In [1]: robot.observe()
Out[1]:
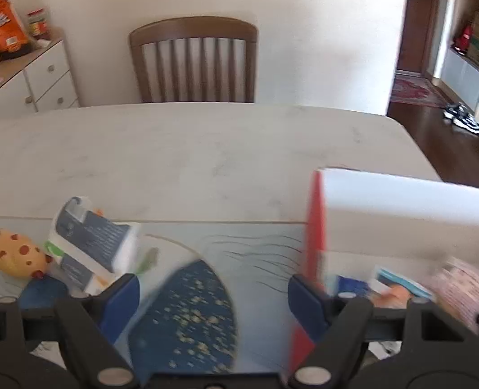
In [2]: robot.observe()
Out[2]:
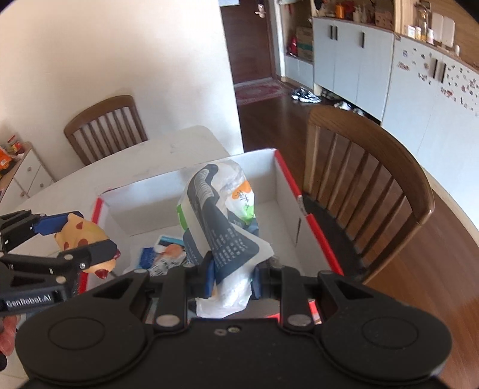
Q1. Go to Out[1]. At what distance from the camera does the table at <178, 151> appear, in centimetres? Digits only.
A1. 50

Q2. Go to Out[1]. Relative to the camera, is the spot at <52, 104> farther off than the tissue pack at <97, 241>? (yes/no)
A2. yes

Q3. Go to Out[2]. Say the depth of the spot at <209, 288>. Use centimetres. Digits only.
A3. 10

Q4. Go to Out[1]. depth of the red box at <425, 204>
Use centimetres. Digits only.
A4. 29

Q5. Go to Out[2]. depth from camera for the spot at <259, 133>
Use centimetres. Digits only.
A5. 189

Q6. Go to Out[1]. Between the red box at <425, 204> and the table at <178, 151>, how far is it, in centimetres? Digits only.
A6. 35

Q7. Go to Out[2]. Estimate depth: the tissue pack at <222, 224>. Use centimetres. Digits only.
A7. 13

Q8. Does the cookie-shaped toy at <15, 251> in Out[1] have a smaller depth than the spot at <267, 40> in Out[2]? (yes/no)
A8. yes

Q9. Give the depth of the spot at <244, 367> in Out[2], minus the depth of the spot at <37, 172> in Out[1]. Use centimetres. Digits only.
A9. -43

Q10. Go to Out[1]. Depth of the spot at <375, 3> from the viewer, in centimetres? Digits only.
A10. 99

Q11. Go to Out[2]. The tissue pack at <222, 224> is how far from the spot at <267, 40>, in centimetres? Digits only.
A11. 307

